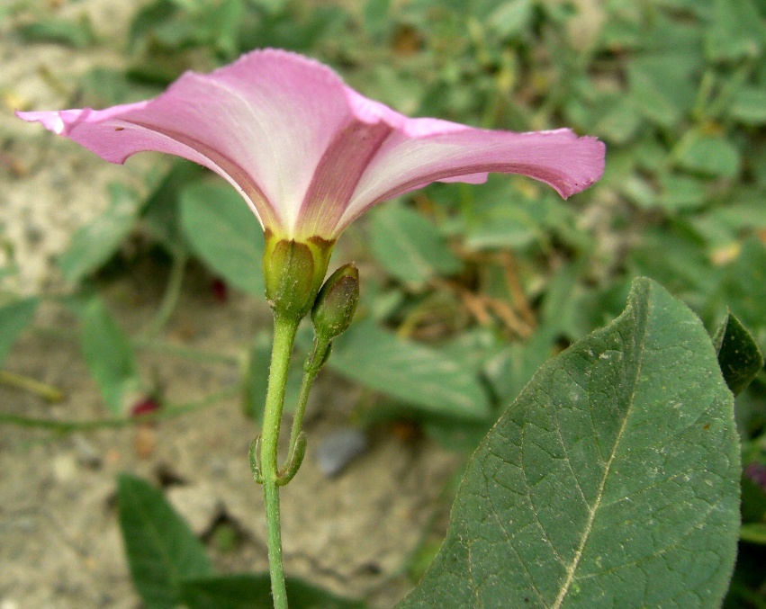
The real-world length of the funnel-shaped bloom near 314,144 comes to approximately 2.5 cm.
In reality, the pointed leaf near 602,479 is 1.5 cm wide.
